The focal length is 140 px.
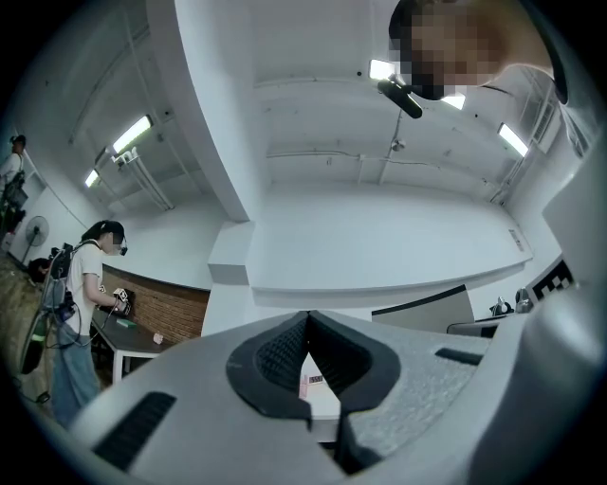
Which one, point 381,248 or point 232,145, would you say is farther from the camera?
point 381,248

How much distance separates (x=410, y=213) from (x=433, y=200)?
76.1 cm

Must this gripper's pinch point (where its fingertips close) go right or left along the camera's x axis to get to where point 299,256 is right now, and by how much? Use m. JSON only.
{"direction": "left", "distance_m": 0.061}

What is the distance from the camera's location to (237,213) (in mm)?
1416

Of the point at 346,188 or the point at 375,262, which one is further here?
the point at 346,188

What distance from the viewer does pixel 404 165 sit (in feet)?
5.83

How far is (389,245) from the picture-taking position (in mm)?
1426

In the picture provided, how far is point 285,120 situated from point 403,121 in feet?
5.55

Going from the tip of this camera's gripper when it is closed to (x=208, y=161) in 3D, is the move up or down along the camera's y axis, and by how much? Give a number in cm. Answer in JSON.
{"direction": "up", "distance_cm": 67.5}

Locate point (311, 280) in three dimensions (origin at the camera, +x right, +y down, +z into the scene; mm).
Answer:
(64, 369, 1268)

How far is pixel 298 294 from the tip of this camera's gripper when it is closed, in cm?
133.7

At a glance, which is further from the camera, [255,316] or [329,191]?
[329,191]

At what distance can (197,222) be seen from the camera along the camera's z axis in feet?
6.22

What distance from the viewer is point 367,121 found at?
60.76 inches

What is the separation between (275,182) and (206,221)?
1.24 metres

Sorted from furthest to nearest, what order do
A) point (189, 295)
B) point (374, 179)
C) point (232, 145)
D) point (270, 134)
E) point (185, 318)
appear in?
1. point (374, 179)
2. point (270, 134)
3. point (189, 295)
4. point (185, 318)
5. point (232, 145)

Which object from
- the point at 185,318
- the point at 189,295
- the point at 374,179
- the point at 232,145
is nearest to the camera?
the point at 232,145

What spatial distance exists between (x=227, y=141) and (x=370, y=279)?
1.73 meters

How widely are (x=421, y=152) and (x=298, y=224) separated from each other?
7.745 feet

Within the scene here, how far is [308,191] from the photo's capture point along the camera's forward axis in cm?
201.7

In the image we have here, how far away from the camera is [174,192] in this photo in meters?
2.25

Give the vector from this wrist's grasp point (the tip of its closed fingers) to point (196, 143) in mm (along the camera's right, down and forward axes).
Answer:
(-798, -766, 674)

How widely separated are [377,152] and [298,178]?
126.0cm

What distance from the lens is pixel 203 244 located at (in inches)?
64.60

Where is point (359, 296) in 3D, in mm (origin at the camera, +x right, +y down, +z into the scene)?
(541, 546, 1297)

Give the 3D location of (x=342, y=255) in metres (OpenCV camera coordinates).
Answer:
(0.383, 0.150, 1.397)

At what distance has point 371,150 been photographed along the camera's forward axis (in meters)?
1.83
